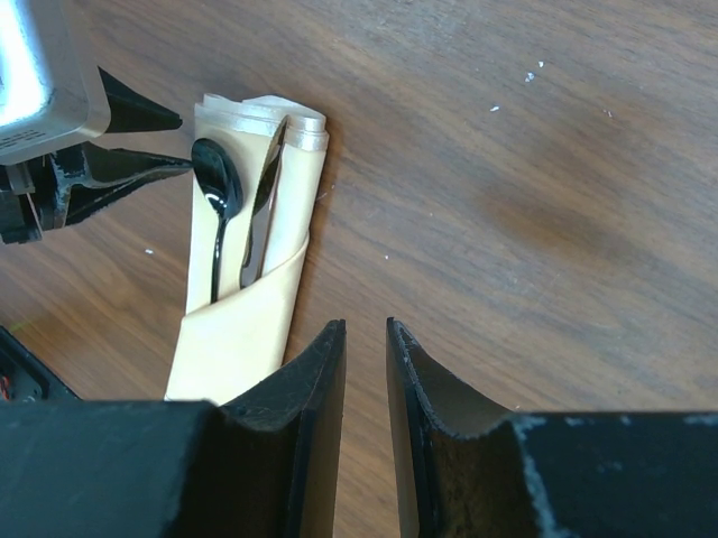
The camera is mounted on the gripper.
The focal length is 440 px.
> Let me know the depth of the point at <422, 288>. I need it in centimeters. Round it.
25 centimeters
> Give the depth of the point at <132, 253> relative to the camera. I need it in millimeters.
362 millimeters
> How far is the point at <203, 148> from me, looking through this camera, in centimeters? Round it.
26 centimeters
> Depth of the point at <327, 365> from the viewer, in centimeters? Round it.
10 centimeters
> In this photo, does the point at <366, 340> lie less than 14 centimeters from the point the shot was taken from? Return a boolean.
false
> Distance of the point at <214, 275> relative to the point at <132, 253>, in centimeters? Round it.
11 centimeters
